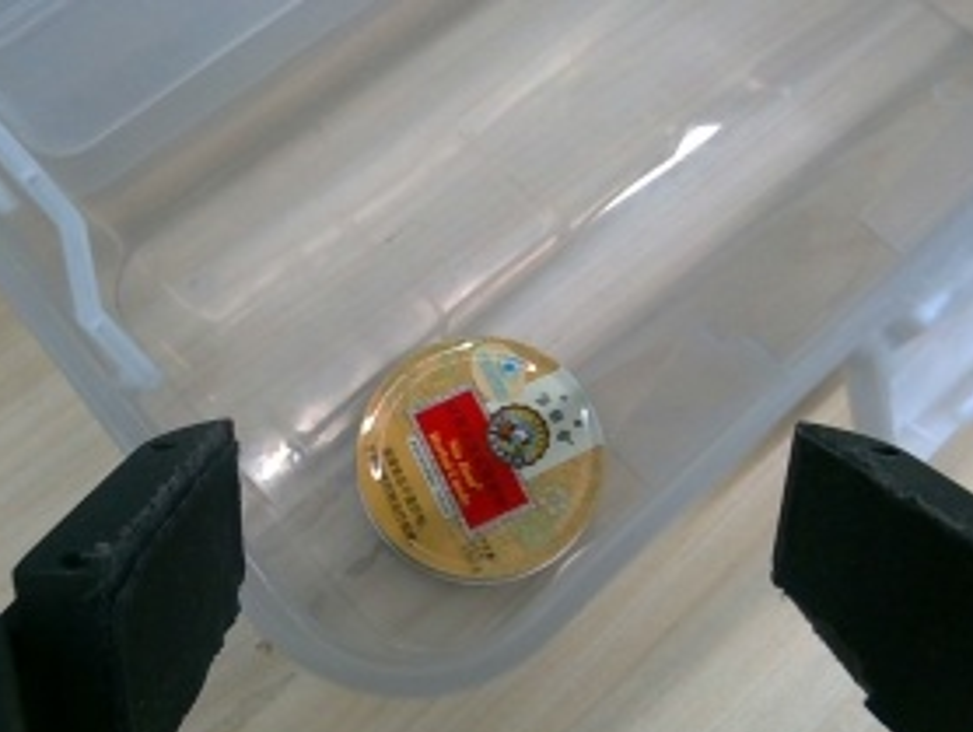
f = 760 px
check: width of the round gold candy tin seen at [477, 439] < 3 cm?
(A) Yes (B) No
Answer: B
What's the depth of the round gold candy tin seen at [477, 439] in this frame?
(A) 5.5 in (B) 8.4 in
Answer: B
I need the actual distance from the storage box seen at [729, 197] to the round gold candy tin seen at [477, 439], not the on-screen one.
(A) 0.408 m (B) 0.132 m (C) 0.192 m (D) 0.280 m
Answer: B
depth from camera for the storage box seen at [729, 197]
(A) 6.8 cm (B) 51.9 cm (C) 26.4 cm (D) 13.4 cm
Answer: C
